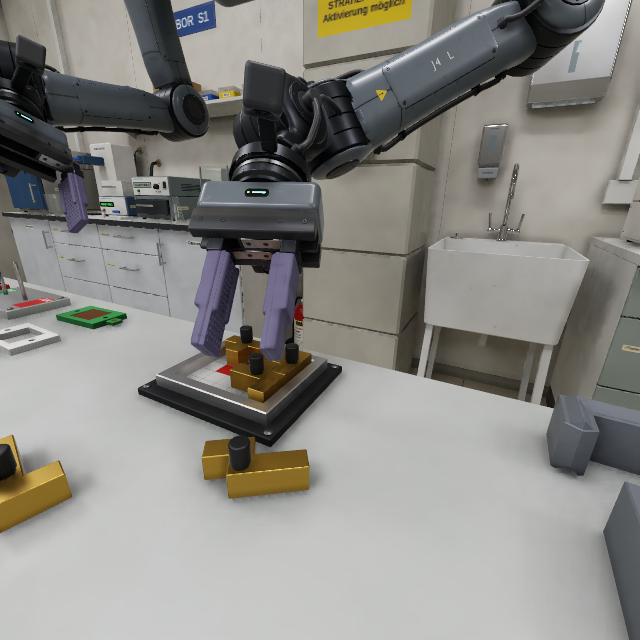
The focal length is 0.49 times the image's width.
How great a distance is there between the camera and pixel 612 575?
17.6 cm

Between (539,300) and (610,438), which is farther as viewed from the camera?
(539,300)

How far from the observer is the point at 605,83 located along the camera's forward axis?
1347 mm

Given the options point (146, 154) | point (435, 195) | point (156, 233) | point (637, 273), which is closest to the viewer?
point (637, 273)

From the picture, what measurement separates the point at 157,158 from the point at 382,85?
9.684 ft

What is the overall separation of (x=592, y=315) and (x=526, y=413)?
4.661 ft

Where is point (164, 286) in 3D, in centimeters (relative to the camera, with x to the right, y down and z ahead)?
(-98.1, -21.1, 209.5)

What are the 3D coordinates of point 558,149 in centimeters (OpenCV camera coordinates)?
(112.3, -80.3, 156.4)

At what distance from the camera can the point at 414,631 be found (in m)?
0.152

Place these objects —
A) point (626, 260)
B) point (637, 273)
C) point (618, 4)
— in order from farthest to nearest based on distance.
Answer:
point (618, 4) → point (626, 260) → point (637, 273)

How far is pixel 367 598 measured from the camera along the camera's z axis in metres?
0.164

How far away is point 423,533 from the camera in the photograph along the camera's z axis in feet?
0.645

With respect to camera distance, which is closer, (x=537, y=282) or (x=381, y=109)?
(x=381, y=109)

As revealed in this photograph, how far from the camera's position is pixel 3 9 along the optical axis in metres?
3.027

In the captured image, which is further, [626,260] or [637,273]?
[626,260]

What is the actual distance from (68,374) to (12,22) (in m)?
4.595

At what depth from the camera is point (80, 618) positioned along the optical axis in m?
0.154

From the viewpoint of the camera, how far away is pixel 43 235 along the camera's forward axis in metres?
2.490

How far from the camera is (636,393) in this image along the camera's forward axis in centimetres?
114.2

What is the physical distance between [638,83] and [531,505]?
2005 mm

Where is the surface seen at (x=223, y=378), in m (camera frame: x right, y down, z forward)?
(-0.100, 0.061, 0.345)

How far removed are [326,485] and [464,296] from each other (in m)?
1.324

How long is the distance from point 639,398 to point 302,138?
1.463m
